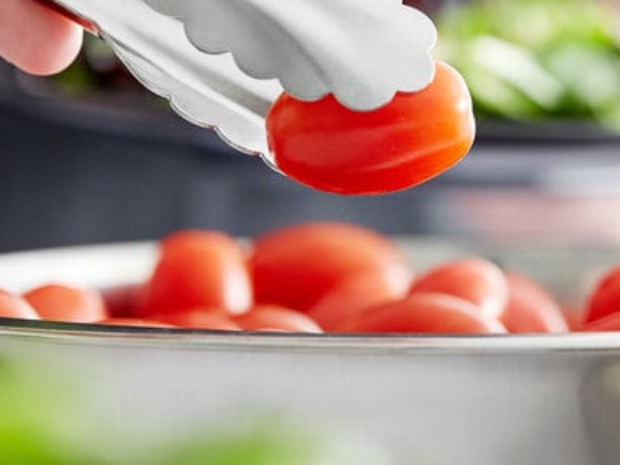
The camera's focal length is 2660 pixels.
How far into the scene is the red tomato at (373, 138), counting from the camera? Round it. Tell me briefly.

The camera is separated from the red tomato at (373, 138) by 20 in.

